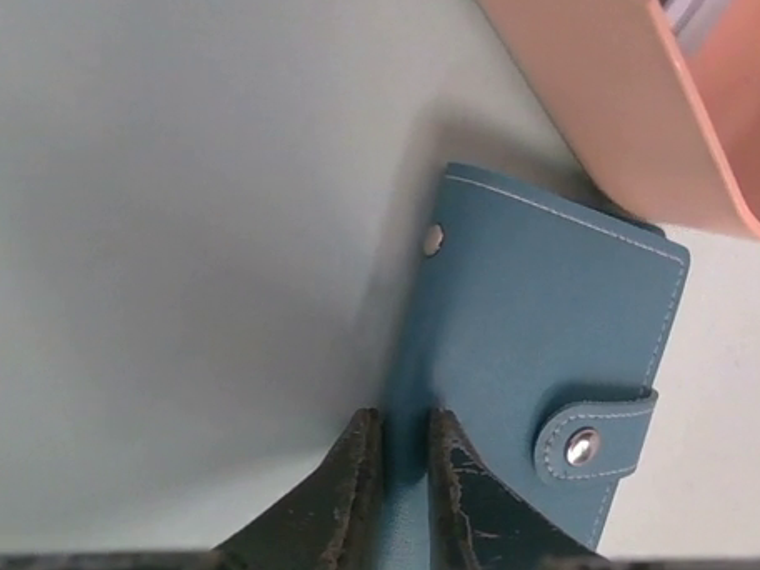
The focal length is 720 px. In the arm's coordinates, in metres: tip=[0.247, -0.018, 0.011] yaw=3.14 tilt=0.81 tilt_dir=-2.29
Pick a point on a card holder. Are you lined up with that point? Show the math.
Card holder: at (552, 320)
Going straight down, the gripper lands at: (384, 412)
Error right in the image ≈ 0.036 m
Error up in the image ≈ 0.018 m
Image right, in the arm's axes = (cos(yaw), sin(yaw)) = (cos(3.14), sin(3.14)) = (-1.000, 0.002)
Image up, in the arm's axes = (-sin(yaw), cos(yaw)) = (-0.002, -1.000)
Move = error right · image right + error up · image up = 0.036 · (-1.000, 0.002) + 0.018 · (-0.002, -1.000) = (-0.036, -0.018) m
New position = tip + move = (0.247, -0.018) + (-0.036, -0.018) = (0.211, -0.036) m
Length of the move = √((-0.036)² + (-0.018)²) = 0.040 m
Lined up (within 0.02 m)? 0.040 ≥ 0.02, so no
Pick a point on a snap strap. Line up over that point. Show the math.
Snap strap: at (594, 437)
Going straight down, the gripper lands at: (384, 412)
Error right in the image ≈ 0.049 m
Error up in the image ≈ -0.012 m
Image right, in the arm's axes = (cos(yaw), sin(yaw)) = (cos(3.14), sin(3.14)) = (-1.000, 0.002)
Image up, in the arm's axes = (-sin(yaw), cos(yaw)) = (-0.002, -1.000)
Move = error right · image right + error up · image up = 0.049 · (-1.000, 0.002) + (-0.012) · (-0.002, -1.000) = (-0.049, 0.012) m
New position = tip + move = (0.247, -0.018) + (-0.049, 0.012) = (0.198, -0.006) m
Length of the move = √((-0.049)² + 0.012²) = 0.050 m
Lined up before moving (within 0.02 m)? 0.050 ≥ 0.02, so no
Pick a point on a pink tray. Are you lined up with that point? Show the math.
Pink tray: at (602, 87)
Going straight down, the gripper lands at: (384, 412)
Error right in the image ≈ 0.029 m
Error up in the image ≈ 0.067 m
Image right, in the arm's axes = (cos(yaw), sin(yaw)) = (cos(3.14), sin(3.14)) = (-1.000, 0.002)
Image up, in the arm's axes = (-sin(yaw), cos(yaw)) = (-0.002, -1.000)
Move = error right · image right + error up · image up = 0.029 · (-1.000, 0.002) + 0.067 · (-0.002, -1.000) = (-0.029, -0.067) m
New position = tip + move = (0.247, -0.018) + (-0.029, -0.067) = (0.218, -0.085) m
Length of the move = √((-0.029)² + (-0.067)²) = 0.073 m
Lined up (within 0.02 m)? 0.073 ≥ 0.02, so no
